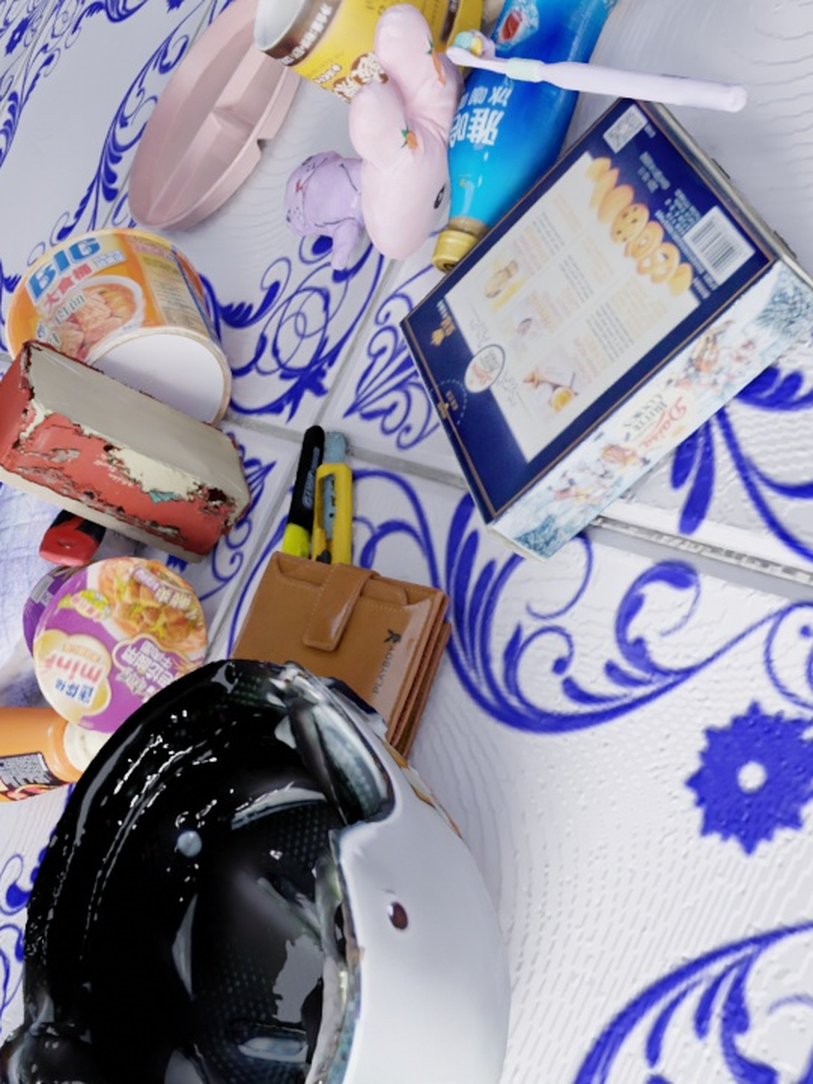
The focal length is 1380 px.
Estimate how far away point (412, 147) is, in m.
0.78
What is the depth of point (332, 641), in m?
0.72
